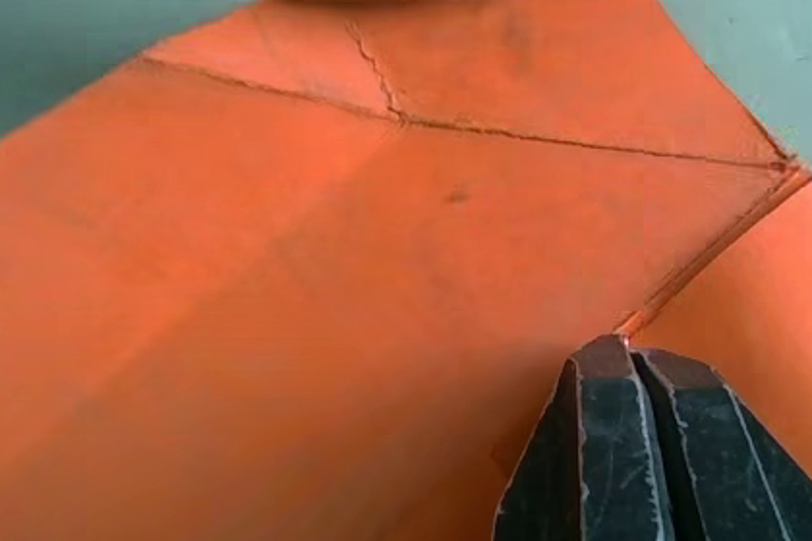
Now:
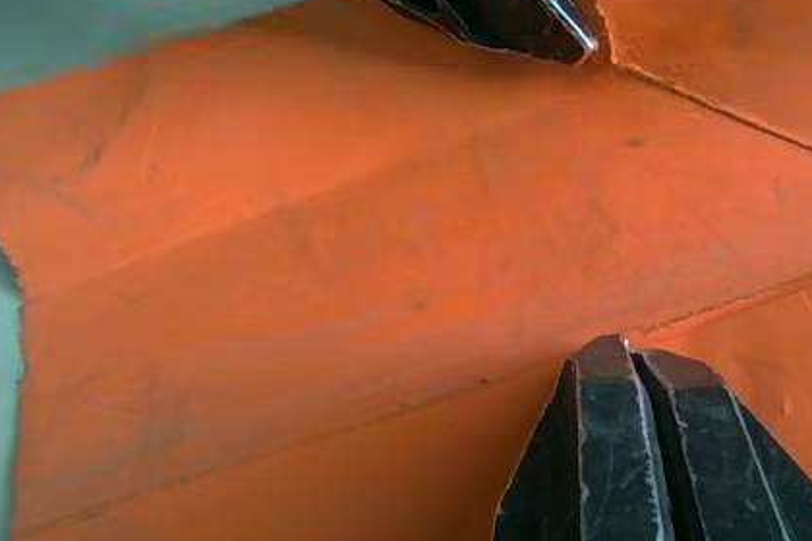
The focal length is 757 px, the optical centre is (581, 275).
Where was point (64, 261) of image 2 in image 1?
out of view
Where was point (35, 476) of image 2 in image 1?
out of view
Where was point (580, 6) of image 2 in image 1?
moved
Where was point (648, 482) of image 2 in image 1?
on the gripper
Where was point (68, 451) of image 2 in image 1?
out of view
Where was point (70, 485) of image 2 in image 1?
out of view
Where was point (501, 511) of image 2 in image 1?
on the gripper
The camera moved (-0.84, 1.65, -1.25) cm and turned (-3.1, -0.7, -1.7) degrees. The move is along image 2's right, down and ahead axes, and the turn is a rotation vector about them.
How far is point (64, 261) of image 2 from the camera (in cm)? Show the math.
Same point in image 1: out of view, so can't triangulate
Depth ≈ 12.4 cm
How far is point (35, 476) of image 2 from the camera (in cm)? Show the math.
Same point in image 1: out of view, so can't triangulate
Depth ≈ 10.9 cm
